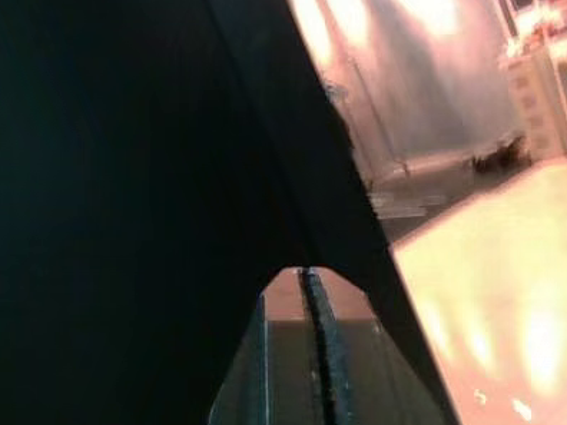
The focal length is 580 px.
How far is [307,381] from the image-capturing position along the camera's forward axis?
7.4 centimetres

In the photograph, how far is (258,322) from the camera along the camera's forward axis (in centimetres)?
8.5

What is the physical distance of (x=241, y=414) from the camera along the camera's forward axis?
0.07m

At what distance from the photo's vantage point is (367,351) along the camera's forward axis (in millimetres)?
81

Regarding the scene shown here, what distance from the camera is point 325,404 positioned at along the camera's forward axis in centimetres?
7.2

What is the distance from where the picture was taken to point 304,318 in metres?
0.09

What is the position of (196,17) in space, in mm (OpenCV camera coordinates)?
(-128, -288, 850)

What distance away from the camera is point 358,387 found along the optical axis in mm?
74

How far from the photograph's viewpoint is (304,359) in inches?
3.05

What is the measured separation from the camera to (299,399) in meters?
0.07
